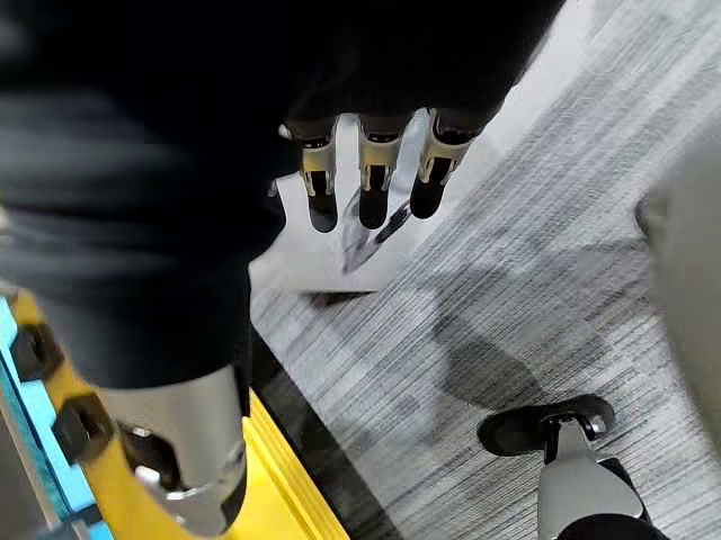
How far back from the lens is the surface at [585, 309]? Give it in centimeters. 48.7
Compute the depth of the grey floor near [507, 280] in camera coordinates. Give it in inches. 20.9
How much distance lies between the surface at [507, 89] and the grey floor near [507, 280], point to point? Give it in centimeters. 50.5
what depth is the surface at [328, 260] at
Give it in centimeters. 38.1
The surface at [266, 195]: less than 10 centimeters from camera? yes
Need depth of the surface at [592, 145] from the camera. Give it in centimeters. 48.2
